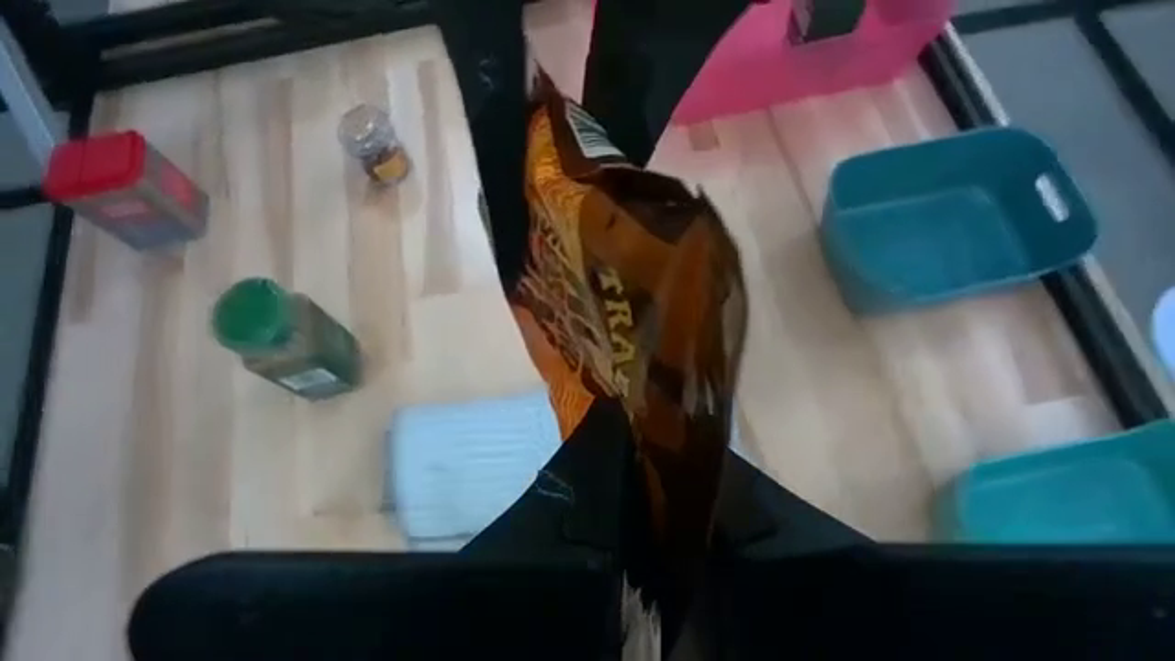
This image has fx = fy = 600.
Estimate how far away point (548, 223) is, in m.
0.111
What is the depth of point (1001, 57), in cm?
154.6
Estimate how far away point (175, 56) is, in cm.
54.4
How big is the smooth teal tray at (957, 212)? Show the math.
Actual size: about 16.3 cm
Opposite edges: (824, 244), (1079, 189)
Size in the image = sqrt((1079 - 824)^2 + (244 - 189)^2) = 261 px
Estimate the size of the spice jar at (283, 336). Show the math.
Actual size: about 10.2 cm
Opposite edges: (217, 303), (359, 374)
Size in the image = sqrt((359 - 217)^2 + (374 - 303)^2) = 159 px
